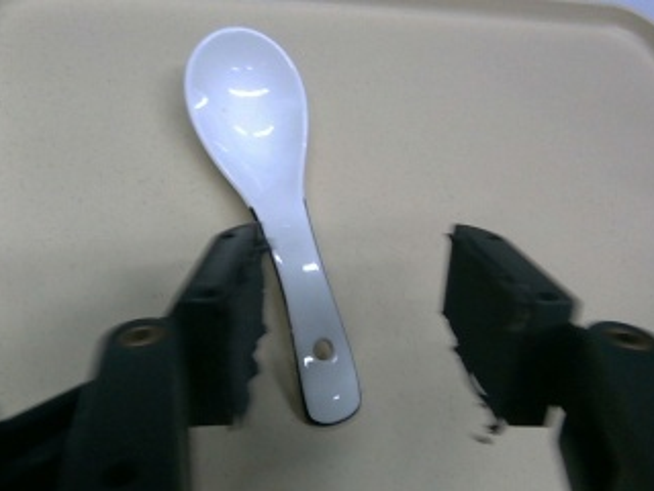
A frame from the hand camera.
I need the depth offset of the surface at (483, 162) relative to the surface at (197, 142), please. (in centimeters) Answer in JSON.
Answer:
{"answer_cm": 3.9}
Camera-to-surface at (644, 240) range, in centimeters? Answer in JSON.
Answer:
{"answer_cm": 20.7}
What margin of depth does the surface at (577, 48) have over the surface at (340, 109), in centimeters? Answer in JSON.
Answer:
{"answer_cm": 8.3}
